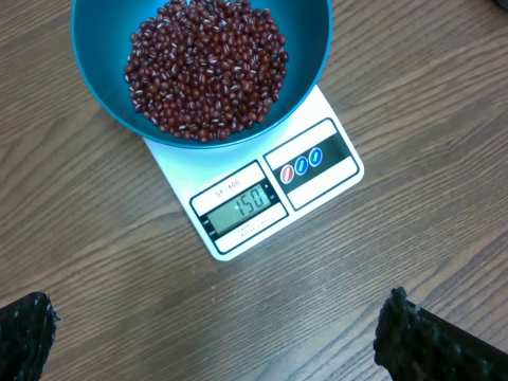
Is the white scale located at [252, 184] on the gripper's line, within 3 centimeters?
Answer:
Nope
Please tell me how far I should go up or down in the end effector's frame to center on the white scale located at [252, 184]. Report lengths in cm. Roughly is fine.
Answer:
Down by 5 centimeters
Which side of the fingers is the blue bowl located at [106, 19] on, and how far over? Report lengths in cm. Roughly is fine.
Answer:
Left by 8 centimeters
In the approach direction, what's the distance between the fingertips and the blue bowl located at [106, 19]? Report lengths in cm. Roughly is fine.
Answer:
21 centimeters
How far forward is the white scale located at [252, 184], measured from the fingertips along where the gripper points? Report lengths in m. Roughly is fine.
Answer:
0.19 meters
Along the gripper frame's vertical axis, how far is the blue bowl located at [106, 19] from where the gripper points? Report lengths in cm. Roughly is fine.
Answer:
Up by 8 centimeters
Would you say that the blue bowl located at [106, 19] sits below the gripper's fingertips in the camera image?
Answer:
Nope
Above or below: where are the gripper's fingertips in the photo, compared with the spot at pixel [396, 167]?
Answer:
Below
